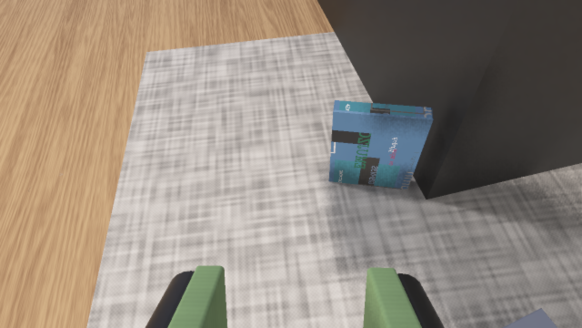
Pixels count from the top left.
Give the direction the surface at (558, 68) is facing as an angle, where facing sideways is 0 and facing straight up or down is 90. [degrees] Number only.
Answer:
0
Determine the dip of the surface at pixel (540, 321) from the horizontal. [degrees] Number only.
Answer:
0
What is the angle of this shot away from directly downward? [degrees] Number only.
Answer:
38
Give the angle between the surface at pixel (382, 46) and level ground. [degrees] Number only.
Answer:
90
